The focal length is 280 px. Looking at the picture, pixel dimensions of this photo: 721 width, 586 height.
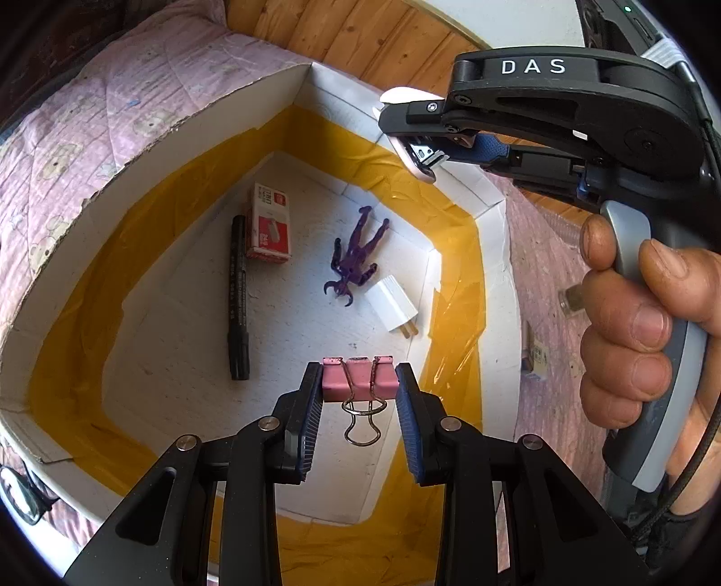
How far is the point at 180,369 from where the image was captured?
6.37 inches

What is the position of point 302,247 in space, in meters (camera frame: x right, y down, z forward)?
(-0.048, -0.046, 0.243)

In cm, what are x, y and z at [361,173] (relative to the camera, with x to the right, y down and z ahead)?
(0.4, -12.5, 25.8)

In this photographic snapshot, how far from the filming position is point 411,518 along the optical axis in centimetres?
13.7

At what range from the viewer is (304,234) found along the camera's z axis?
249 millimetres

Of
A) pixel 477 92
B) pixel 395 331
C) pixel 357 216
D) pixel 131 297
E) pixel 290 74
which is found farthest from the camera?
pixel 357 216

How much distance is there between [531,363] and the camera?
282 mm

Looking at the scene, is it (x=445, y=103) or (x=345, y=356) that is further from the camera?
(x=345, y=356)

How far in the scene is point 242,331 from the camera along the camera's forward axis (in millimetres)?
183

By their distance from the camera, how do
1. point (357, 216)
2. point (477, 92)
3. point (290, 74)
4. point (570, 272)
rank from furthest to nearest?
point (570, 272), point (357, 216), point (290, 74), point (477, 92)

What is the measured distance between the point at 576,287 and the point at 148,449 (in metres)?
0.726

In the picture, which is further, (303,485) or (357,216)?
(357,216)

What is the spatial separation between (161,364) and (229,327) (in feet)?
0.193

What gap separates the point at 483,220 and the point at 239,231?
0.730 ft

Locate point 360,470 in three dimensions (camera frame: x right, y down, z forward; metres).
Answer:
(0.003, 0.138, 0.193)

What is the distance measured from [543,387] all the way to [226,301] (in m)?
0.448

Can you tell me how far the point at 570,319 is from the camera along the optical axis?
1.622 ft

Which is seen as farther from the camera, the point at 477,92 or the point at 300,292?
the point at 300,292

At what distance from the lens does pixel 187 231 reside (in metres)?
0.174

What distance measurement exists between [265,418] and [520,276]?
0.475m

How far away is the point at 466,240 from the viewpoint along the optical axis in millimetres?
261

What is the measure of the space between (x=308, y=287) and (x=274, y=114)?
0.156 meters

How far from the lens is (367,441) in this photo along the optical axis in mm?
207
